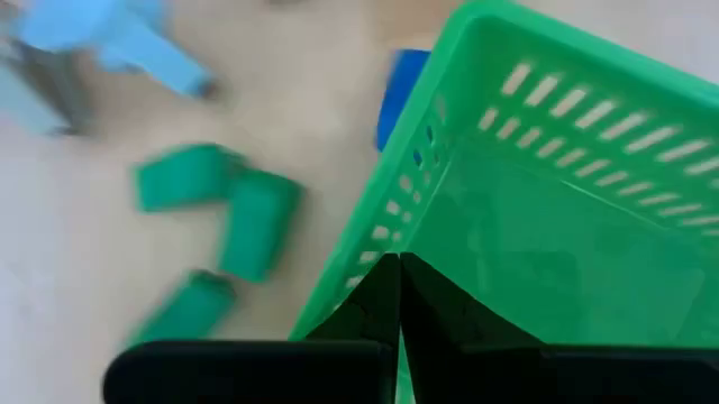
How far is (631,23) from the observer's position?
136 mm

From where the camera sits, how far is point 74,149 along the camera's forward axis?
15.6cm

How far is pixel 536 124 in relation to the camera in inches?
4.67

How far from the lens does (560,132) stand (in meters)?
0.116

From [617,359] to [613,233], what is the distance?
0.399 feet

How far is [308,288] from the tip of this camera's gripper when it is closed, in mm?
48

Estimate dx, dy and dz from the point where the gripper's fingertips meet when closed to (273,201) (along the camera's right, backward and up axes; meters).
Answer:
(-0.042, -0.022, 0.021)

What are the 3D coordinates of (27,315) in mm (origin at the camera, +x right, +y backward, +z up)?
(-144, -155, -47)

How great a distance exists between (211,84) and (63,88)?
0.224 ft

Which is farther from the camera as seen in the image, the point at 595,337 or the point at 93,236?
the point at 93,236

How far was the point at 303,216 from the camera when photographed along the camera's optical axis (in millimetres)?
145

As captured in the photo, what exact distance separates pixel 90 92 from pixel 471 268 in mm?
177

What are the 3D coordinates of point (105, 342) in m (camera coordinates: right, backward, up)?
(-0.108, -0.151, -0.057)

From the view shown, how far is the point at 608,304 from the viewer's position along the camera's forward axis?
132mm

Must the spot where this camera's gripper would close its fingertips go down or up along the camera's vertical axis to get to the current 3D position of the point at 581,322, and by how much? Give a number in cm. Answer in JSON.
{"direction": "down", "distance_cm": 2.4}

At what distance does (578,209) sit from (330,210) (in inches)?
3.71

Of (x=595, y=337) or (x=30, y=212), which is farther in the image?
(x=30, y=212)

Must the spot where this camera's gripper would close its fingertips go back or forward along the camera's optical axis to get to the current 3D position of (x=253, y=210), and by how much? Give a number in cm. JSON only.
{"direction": "forward", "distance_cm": 2.2}

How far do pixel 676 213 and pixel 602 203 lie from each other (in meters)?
0.022

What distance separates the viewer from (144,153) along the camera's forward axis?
0.153 metres

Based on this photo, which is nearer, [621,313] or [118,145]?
[621,313]

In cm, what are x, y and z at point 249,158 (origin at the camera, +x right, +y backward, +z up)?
(-4.6, -14.8, 1.9)

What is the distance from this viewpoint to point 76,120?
15.7cm

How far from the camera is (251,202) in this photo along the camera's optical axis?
0.132 m

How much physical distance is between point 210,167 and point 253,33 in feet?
0.199
